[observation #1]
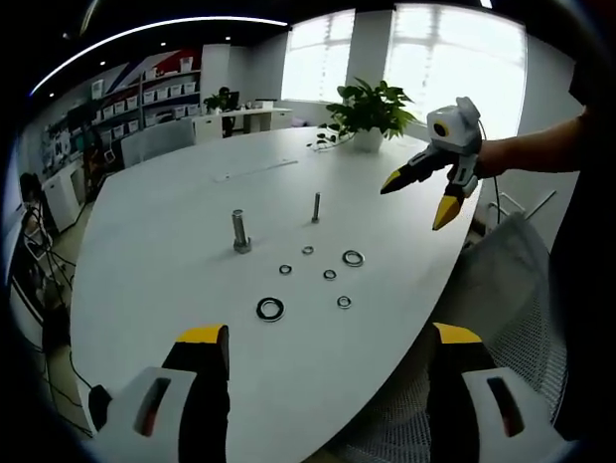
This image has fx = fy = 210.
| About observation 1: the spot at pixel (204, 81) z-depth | 314.5 cm |
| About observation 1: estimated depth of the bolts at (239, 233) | 30.7 cm |
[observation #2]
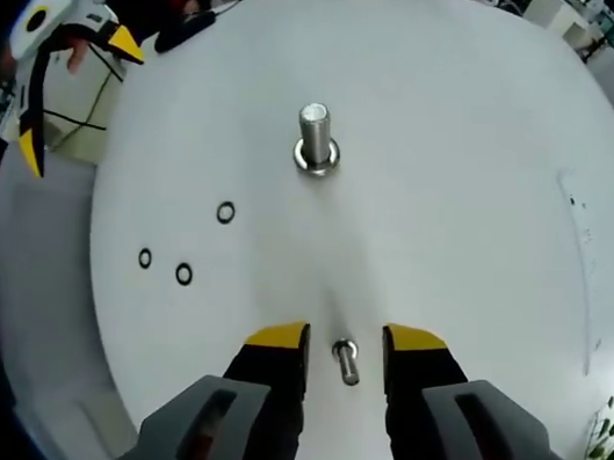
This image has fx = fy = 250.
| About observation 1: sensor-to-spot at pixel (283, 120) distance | 291.8 cm |
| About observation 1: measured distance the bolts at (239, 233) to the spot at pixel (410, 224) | 35.0 cm |
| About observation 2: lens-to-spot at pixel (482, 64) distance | 22.0 cm |
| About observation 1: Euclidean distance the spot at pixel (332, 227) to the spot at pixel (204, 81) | 471.4 cm |
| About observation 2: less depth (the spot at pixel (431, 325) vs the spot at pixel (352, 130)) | the spot at pixel (431, 325) |
